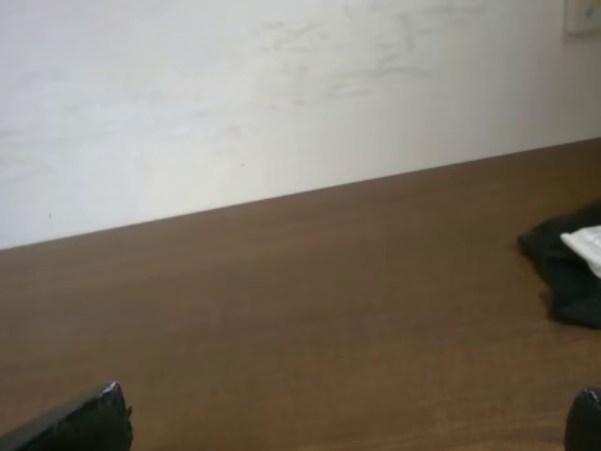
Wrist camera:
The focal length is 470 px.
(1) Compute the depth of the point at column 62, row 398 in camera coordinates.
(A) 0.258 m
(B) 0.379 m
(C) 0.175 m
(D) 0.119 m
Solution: (B) 0.379 m
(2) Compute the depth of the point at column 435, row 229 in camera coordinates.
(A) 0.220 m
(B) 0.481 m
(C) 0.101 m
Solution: (B) 0.481 m
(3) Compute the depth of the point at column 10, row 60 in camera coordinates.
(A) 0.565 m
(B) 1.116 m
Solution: (A) 0.565 m
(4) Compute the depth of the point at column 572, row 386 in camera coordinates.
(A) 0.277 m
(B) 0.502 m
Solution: (A) 0.277 m
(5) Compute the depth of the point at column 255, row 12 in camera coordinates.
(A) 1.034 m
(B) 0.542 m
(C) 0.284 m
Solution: (B) 0.542 m
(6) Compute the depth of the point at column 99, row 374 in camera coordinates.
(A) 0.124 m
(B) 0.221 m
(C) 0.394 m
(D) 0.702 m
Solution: (C) 0.394 m
